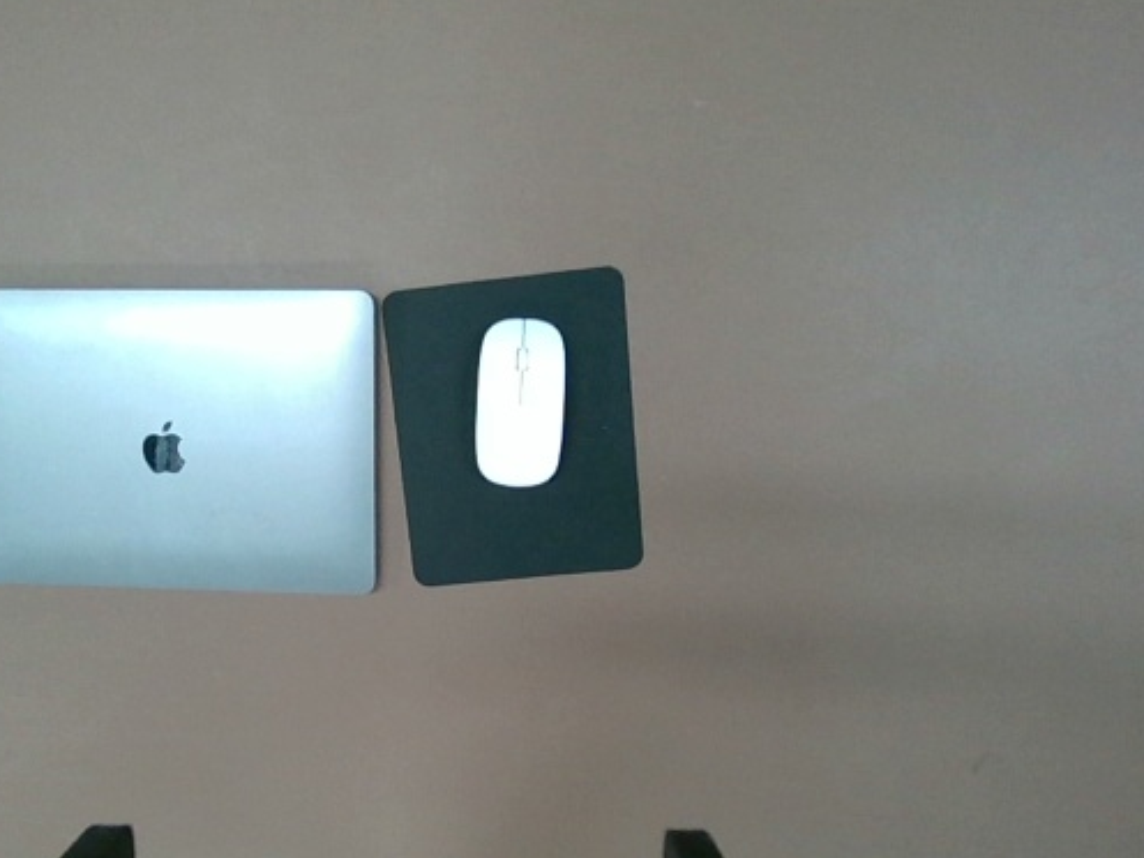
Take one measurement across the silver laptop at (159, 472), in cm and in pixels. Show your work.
True span ≈ 21.0 cm
Edge pixels: (159, 585), (161, 290)
Span in the image = √((161 - 159)² + (585 - 290)²) = 295 px
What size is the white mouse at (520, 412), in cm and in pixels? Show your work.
True span ≈ 11.4 cm
Edge pixels: (520, 319), (520, 487)
Span in the image = 487 - 319 = 168 px
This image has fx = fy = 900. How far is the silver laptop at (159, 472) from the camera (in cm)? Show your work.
Distance from the camera = focal length × true span / span in the image = 900 × 21.0 / 295 = 64.1 cm
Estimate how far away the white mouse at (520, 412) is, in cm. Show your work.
Distance from the camera = focal length × true span / span in the image = 900 × 11.4 / 168 = 61.1 cm
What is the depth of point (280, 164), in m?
0.598
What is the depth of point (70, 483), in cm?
64.4
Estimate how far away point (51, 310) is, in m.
0.620
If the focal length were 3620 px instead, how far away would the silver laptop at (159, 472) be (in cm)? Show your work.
Distance from the camera = focal length × true span / span in the image = 3620 × 21.0 / 295 = 257.7 cm
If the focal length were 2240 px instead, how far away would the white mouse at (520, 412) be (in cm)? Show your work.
Distance from the camera = focal length × true span / span in the image = 2240 × 11.4 / 168 = 152.0 cm
